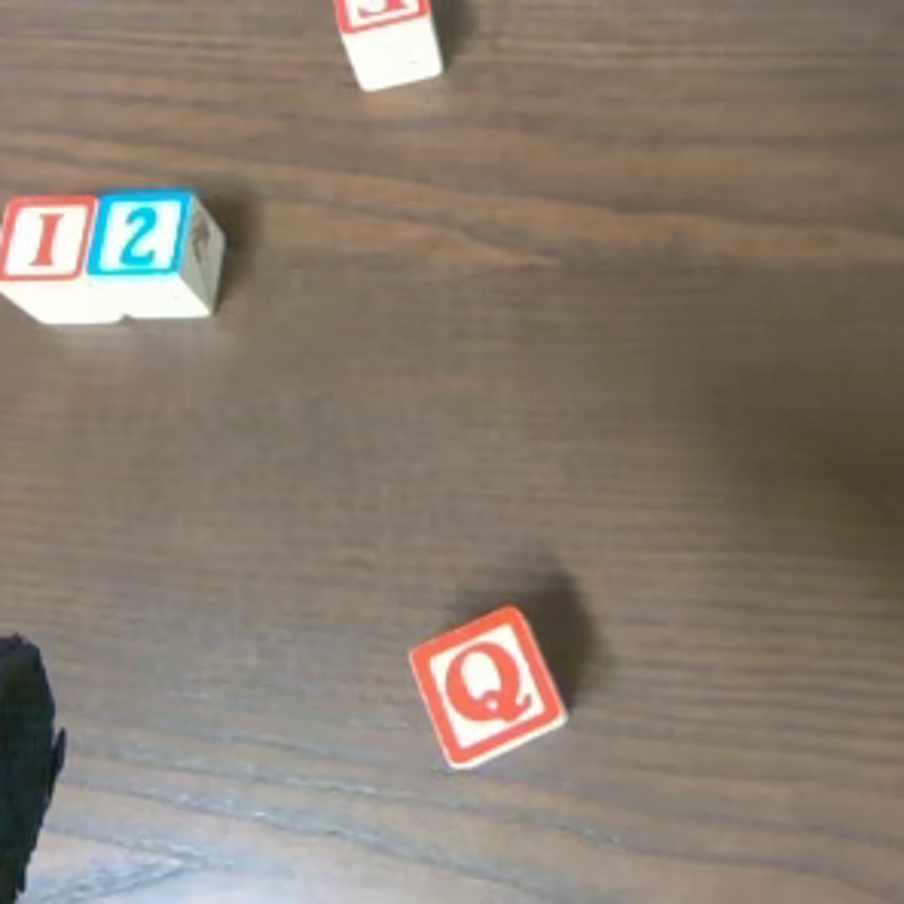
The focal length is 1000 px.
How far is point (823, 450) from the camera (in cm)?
28.6
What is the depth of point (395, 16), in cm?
32.2
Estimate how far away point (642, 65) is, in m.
0.34
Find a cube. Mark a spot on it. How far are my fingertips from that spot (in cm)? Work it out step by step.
Where the fingertips would meet: pixel (516, 714), depth ≈ 9.5 cm
Cube: pixel (383, 1), depth ≈ 32.5 cm
Forward = object depth - fingertip depth = 32.5 - 9.5 = 23.0 cm
Right of the fingertips ≈ -4.4 cm
Down from the fingertips ≈ -14.9 cm
Straight-line distance = √(forward² + right² + down²) = √(23.0² + (-4.4)² + (-14.9)²) = 27.8 cm
